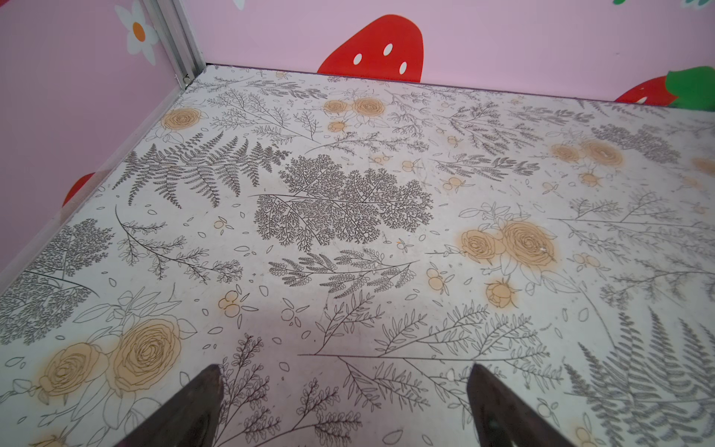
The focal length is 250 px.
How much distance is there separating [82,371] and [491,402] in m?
0.219

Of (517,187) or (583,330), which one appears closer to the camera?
(583,330)

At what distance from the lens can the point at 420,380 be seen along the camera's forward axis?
0.147 m

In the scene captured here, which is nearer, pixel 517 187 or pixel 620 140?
pixel 517 187

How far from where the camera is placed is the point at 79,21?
270 mm

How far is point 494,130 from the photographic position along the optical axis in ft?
0.938

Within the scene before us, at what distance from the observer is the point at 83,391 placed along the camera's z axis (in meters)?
0.143

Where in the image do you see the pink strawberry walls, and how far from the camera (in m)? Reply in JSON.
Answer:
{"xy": [502, 34], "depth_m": 0.309}

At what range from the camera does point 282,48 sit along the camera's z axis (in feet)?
1.159

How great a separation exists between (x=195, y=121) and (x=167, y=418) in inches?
12.06

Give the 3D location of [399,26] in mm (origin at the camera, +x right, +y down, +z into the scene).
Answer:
(64, -244, 318)

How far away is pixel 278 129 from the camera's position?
0.920 ft

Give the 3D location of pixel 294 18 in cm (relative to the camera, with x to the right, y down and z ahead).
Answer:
(-7.2, -25.8, 32.4)

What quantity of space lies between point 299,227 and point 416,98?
0.236 meters

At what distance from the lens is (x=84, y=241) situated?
0.199 meters

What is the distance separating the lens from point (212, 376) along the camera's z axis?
3.38 inches

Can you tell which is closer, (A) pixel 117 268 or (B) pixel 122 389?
(B) pixel 122 389

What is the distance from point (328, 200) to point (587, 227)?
0.221 m
